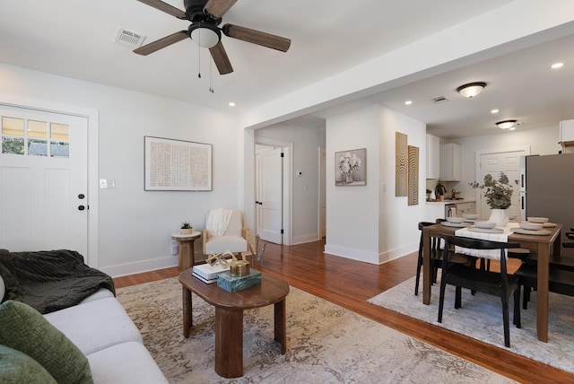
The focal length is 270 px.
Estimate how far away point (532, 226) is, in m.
2.490
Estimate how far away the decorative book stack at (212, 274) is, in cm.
206.1
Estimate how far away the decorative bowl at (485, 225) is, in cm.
244.5
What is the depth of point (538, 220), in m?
2.949
